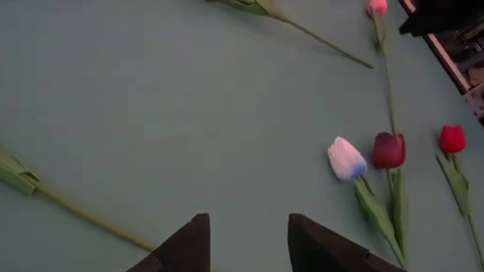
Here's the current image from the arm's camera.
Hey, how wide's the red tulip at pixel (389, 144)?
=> 3.6 centimetres.
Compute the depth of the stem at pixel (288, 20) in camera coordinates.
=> 40.7 centimetres.
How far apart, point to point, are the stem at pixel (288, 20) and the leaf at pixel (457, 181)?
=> 36.0 centimetres.
